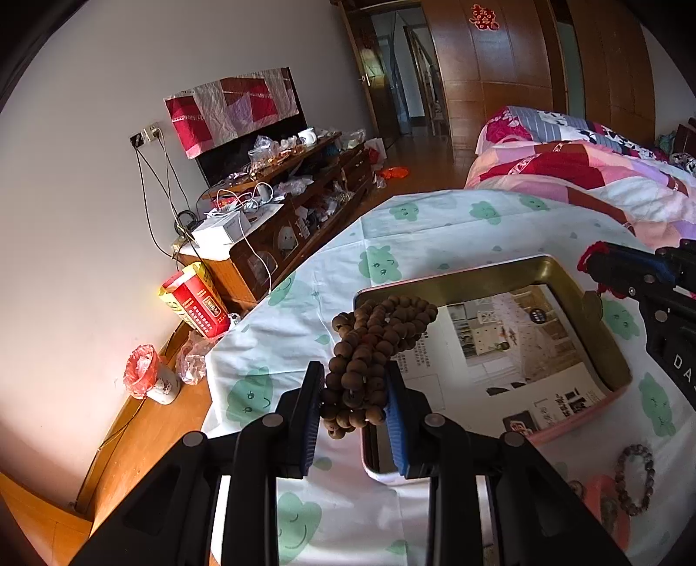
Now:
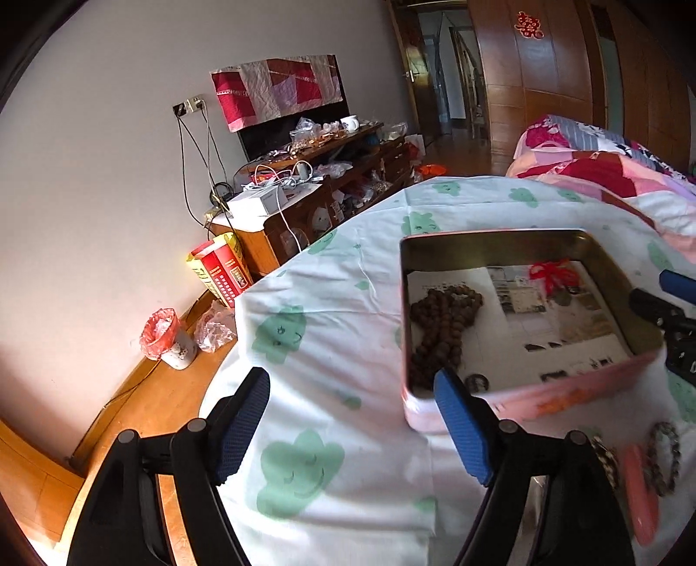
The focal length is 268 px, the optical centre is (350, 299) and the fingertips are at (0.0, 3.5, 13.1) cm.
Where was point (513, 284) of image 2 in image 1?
[474, 321]
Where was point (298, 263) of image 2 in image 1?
[260, 316]
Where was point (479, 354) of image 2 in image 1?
[441, 404]
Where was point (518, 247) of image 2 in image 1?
[478, 281]
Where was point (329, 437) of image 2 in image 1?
[306, 498]
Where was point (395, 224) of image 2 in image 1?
[352, 262]
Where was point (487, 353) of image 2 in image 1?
[449, 402]
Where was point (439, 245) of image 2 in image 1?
[394, 293]
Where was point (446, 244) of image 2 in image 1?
[401, 292]
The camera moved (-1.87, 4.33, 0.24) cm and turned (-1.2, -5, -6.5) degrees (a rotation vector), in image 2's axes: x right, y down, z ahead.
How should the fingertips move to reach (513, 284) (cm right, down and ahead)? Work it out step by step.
Match in image 1: (474, 321)
Lens distortion: too large to triangulate
Depth ≈ 21.2 cm
Right of the camera ≈ 14.8 cm
Down from the camera ≈ -1.4 cm
From the fingertips = (right, down, depth) - fingertips = (14.8, -1.4, 21.2) - (0.0, 3.5, 13.1) = (14.8, -4.9, 8.1) cm
Between the fingers? no
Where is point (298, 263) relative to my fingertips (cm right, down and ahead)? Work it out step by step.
Match in image 1: (260, 316)
Lens distortion: small
Without the rotation = (260, 316) rotated by (1.2, 5, 6.5) degrees = (284, 301)
Shift in y = 301 - 263 = 38 px
Pixels from centre = 301 - 299 = 2 px
Depth = (focal length × move down - pixels from centre × move ahead) / shift = (268 × 4.33 - 2 × 0.24) / 38 = (1160.44 - 0.48) / 38 = 1159.96 / 38 = 30.5 cm
Right of the camera ≈ -6.1 cm
Down from the camera ≈ -4.2 cm
From the fingertips = (right, down, depth) - fingertips = (-6.1, -4.2, 30.5) - (0.0, 3.5, 13.1) = (-6.1, -7.7, 17.4) cm
Between the fingers? no
